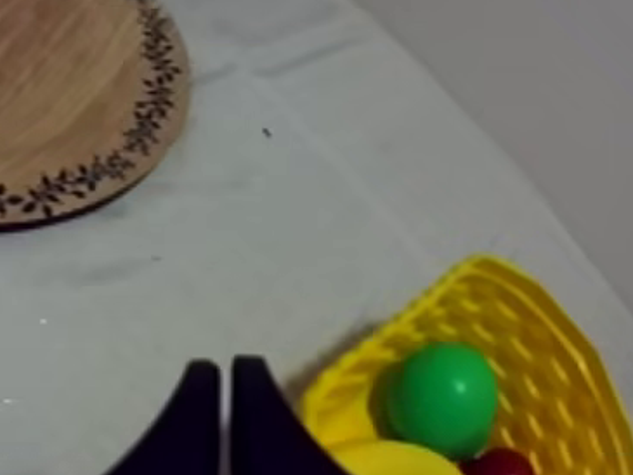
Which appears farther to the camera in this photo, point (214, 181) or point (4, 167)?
point (214, 181)

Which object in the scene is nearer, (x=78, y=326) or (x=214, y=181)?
(x=78, y=326)

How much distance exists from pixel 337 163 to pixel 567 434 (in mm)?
257

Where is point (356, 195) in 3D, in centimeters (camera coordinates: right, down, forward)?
(2.9, -3.1, 49.9)

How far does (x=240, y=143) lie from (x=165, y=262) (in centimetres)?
12.2

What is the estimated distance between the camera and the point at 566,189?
0.654 m

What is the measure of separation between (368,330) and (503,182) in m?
0.276

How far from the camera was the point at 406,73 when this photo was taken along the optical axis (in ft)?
2.123

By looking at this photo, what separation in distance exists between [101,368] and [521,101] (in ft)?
1.625

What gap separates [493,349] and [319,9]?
381 mm

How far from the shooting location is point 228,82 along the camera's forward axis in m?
0.490

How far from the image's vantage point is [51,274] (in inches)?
12.93

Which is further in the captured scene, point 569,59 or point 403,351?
point 569,59

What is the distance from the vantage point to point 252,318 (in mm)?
386

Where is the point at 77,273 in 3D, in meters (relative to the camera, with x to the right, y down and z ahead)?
(-0.125, 0.019, 0.337)

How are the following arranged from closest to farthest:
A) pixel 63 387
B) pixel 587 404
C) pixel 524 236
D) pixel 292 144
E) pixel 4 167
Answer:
pixel 63 387
pixel 4 167
pixel 587 404
pixel 292 144
pixel 524 236

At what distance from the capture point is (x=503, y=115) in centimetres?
66.0

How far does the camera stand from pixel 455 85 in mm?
672

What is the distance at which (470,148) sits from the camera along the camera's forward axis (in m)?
0.636

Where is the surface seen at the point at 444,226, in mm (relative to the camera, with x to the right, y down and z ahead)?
(104, -9, 540)

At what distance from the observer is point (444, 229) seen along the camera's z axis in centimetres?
53.8

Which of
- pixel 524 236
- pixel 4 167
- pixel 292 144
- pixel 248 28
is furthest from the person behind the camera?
pixel 524 236

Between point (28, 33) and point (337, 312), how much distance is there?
0.274 m
